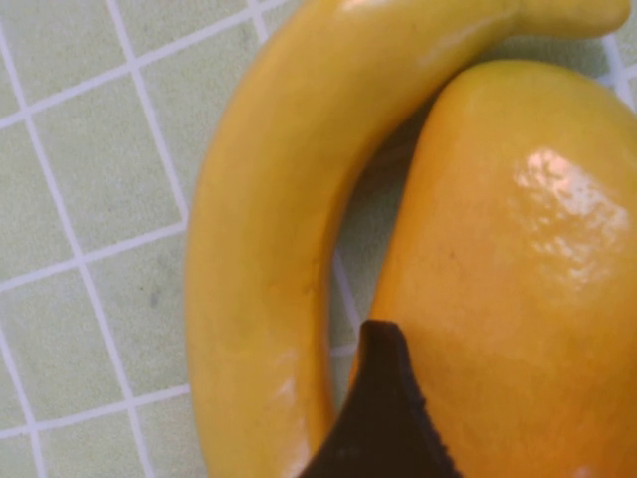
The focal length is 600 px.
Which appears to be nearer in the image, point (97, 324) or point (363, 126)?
point (363, 126)

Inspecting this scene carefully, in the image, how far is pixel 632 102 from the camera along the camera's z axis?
0.461 feet

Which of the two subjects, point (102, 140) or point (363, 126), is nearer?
point (363, 126)

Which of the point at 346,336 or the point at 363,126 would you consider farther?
the point at 346,336

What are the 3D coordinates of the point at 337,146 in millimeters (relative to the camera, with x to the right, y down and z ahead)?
(5, -22, 129)

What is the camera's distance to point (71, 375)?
201mm

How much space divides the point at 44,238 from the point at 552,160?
155mm

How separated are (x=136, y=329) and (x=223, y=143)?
0.08 m

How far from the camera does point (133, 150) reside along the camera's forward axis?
18.0 centimetres

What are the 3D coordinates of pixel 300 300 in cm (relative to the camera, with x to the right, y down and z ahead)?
(-0.3, 1.2, 14.1)

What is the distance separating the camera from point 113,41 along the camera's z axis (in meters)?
0.17

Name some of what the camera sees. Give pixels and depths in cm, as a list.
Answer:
- long curved glossy yellow banana (269, 250): 13.6 cm

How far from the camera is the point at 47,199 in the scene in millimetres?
191

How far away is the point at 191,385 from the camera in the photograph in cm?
15.6

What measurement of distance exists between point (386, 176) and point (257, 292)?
48mm

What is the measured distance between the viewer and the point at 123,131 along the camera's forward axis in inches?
7.07

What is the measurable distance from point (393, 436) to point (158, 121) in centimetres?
13.2

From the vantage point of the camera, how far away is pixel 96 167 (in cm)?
18.4
